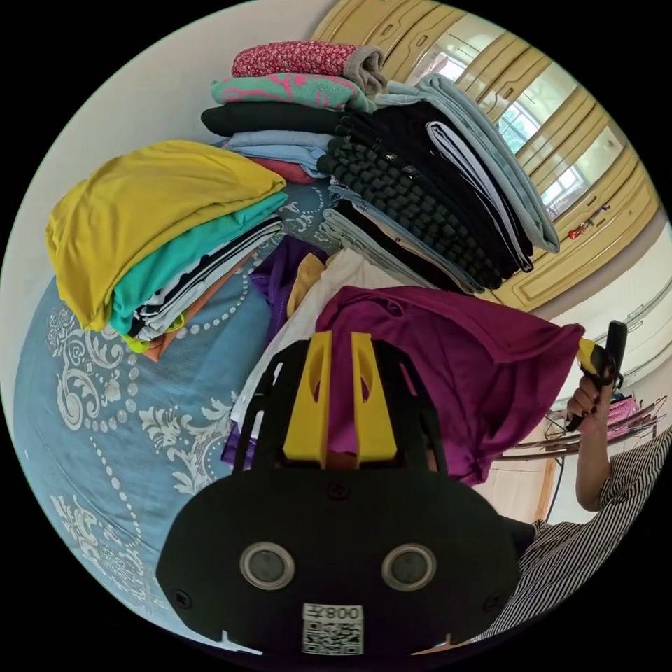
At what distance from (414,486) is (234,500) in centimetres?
5.3

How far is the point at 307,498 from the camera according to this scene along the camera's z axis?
0.045 metres

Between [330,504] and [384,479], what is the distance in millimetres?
17

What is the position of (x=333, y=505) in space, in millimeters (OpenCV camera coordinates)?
(-2, 44, 43)

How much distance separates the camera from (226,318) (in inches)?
8.48

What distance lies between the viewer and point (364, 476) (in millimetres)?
50

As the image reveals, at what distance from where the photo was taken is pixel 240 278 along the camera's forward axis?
0.213m

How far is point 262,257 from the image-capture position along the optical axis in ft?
0.719

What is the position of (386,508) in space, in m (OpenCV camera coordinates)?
(0.013, 0.046, 0.042)

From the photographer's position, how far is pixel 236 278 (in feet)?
0.708

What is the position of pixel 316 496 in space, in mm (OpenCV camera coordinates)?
(-7, 43, 45)

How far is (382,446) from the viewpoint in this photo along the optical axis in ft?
0.210

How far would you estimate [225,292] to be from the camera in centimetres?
21.5

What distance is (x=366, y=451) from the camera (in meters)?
0.063
